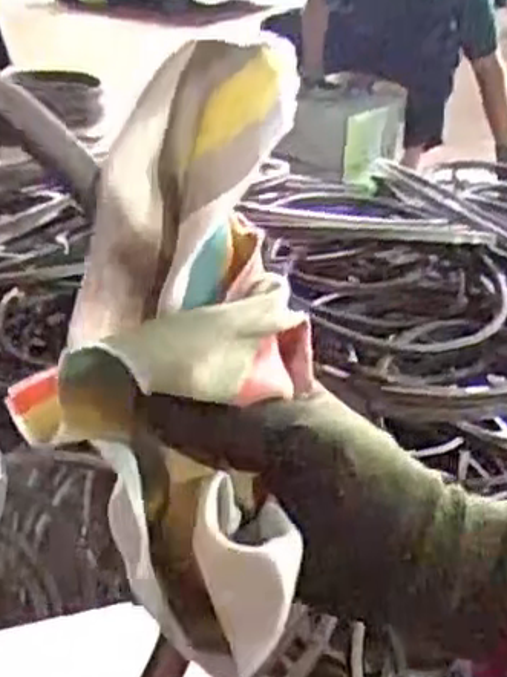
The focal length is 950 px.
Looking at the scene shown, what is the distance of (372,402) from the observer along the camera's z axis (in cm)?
125.6

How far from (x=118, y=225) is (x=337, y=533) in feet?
0.43

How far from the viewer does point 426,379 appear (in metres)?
1.33

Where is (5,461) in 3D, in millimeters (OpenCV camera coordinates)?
(-307, 153, 1159)

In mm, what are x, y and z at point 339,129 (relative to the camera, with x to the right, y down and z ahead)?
(211, -519, 2415)

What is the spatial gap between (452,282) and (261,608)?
1316mm

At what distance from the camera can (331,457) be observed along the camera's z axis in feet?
1.08

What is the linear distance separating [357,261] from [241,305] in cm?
123.6

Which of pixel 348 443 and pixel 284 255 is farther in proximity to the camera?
pixel 284 255

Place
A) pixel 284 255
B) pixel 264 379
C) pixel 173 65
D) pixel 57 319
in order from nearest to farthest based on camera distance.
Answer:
pixel 173 65
pixel 264 379
pixel 284 255
pixel 57 319

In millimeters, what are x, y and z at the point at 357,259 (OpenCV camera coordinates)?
(164, -124, 1533)

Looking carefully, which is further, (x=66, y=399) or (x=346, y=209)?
(x=346, y=209)

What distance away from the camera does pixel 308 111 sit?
2.36 m

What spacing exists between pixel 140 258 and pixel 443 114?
257.0cm

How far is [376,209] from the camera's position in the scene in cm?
155.8

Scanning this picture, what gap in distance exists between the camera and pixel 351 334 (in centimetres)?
130.4

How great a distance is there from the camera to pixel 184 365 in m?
0.30

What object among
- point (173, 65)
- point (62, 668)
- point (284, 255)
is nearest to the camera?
point (173, 65)

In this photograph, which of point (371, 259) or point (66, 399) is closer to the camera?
point (66, 399)

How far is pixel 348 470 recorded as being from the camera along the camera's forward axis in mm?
332

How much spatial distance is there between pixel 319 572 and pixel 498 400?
933 millimetres

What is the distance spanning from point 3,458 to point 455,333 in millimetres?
646

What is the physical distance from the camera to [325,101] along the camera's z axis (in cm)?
245.0
